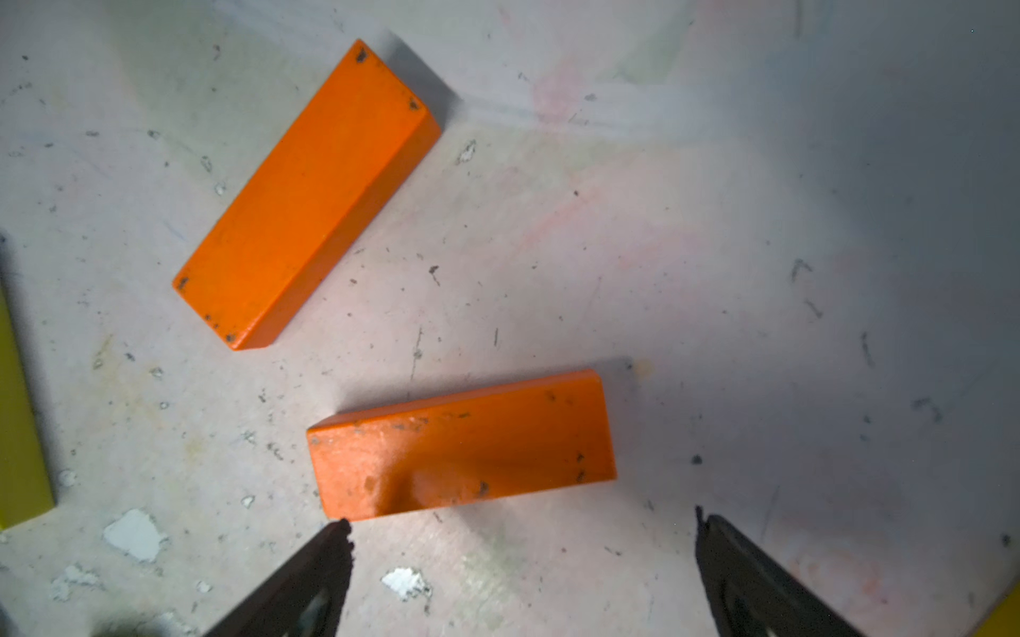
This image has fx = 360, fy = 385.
How much does the orange block at (352,147) measure along its longest side in millimeters?
Answer: I make the orange block at (352,147) about 90 mm.
How far away from the viewer does the orange block at (352,147) sit in millimeters?
Answer: Around 104 mm.
